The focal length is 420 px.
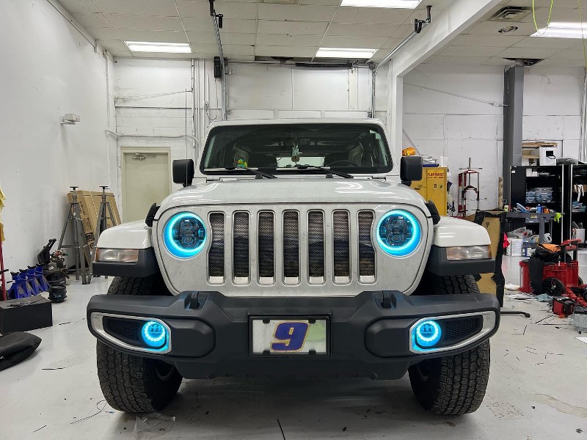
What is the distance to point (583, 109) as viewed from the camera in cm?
1141

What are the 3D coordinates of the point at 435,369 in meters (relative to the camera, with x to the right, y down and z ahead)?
(0.69, 0.72, 2.05)

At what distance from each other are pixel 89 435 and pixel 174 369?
0.49m

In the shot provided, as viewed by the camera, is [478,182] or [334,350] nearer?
[334,350]

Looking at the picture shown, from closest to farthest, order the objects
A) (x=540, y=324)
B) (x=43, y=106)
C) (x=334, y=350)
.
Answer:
(x=334, y=350) → (x=540, y=324) → (x=43, y=106)

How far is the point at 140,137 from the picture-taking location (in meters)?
9.67

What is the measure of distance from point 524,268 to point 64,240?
692 cm

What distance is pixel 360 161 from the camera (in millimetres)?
2920

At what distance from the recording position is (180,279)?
5.89ft

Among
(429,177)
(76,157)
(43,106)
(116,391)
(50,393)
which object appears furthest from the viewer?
(429,177)

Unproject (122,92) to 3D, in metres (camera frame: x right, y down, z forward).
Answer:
(-3.87, -2.87, 9.55)

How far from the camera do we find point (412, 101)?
36.1ft

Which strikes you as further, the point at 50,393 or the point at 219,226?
the point at 50,393

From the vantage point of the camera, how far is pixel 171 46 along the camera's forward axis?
9.05 metres

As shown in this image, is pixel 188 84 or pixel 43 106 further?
pixel 188 84

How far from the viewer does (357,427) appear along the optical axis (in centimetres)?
206

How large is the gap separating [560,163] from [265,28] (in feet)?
25.5

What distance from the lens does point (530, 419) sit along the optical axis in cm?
217

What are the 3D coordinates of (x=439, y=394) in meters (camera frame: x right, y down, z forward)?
(0.69, 0.83, 2.01)

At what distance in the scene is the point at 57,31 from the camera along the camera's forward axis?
6875mm

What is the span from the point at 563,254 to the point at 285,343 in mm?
4467

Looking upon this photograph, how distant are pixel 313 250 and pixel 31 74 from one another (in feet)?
19.9

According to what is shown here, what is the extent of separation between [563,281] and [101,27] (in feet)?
28.1
